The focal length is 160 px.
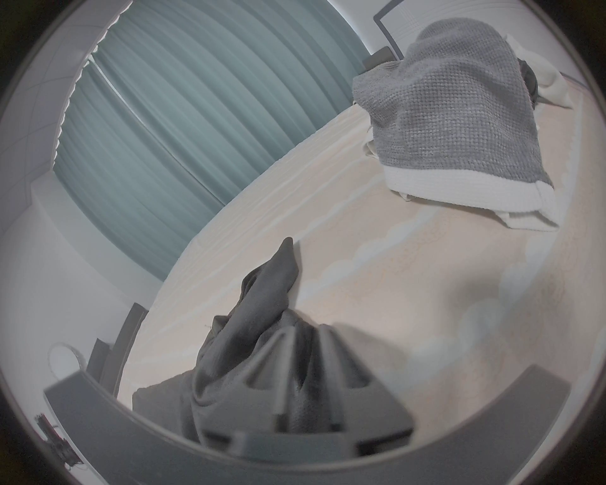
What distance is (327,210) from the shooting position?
188 mm

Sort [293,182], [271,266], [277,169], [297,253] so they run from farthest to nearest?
[277,169] → [293,182] → [297,253] → [271,266]

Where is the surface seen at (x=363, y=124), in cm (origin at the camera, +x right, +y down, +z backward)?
(15.1, -29.2, -34.0)

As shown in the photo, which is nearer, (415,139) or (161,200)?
(415,139)

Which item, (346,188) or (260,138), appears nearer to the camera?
(346,188)

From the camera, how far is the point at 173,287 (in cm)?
51.2

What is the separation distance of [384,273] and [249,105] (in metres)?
1.37

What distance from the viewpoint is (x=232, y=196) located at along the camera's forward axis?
1.30m

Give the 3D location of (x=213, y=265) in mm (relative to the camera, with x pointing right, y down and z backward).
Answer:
(-198, 52, -335)

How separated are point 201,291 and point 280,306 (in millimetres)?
248

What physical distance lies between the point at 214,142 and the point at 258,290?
1.37 metres

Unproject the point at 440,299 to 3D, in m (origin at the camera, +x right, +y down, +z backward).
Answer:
(0.072, 0.030, -0.067)

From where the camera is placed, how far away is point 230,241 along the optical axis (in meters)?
0.36

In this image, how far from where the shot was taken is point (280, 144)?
111.9 cm

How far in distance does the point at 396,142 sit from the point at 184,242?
6.338 feet

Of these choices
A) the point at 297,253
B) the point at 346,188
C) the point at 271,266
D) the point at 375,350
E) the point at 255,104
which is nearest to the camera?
the point at 375,350

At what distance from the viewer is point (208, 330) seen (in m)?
0.18

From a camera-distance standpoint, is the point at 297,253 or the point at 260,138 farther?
the point at 260,138

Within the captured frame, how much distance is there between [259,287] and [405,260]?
11.0 cm

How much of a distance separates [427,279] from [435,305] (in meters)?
0.02

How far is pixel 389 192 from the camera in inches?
5.57

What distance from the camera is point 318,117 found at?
1039mm

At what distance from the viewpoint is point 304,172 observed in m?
0.35
